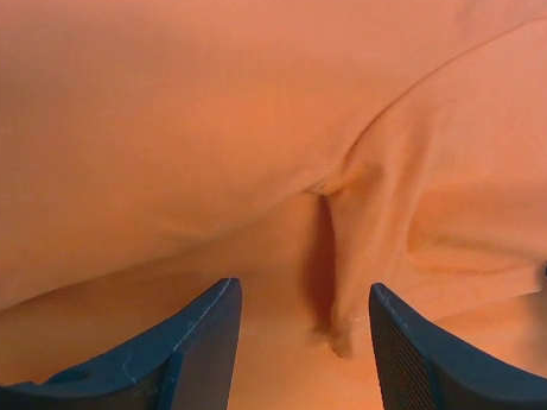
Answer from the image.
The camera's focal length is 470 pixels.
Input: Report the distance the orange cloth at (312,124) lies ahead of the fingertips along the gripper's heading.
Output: 5.0 cm
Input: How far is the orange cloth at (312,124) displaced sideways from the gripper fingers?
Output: right 0.4 cm
